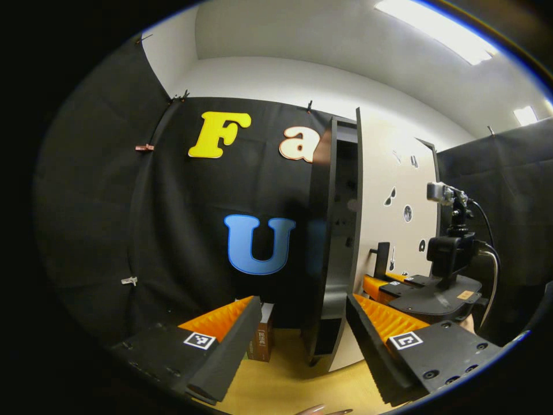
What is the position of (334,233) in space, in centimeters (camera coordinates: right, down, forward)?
(24.1, 12.5, 73.5)

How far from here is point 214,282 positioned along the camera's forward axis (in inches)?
29.93

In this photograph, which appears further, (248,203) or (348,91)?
(348,91)

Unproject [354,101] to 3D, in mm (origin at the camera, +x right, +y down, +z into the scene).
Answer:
(609, -1017, 1200)

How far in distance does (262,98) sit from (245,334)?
1.295 meters

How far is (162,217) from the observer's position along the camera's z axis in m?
0.727

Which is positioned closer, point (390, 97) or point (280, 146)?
point (280, 146)

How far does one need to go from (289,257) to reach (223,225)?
0.348 meters

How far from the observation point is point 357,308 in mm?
104

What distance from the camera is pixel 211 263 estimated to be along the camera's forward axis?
0.768m

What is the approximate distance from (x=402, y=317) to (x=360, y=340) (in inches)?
1.25

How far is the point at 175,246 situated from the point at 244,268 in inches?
13.42

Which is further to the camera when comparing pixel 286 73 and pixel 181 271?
pixel 286 73

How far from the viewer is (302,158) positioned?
2.981ft

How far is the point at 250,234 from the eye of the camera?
2.686 ft

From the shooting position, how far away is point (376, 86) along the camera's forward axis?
51.84 inches

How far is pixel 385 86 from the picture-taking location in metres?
1.353

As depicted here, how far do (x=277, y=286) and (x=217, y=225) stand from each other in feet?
1.406

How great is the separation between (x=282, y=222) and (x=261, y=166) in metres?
0.315

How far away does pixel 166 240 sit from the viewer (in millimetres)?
723

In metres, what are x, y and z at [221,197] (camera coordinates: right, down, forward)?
(-0.250, -0.049, 0.806)
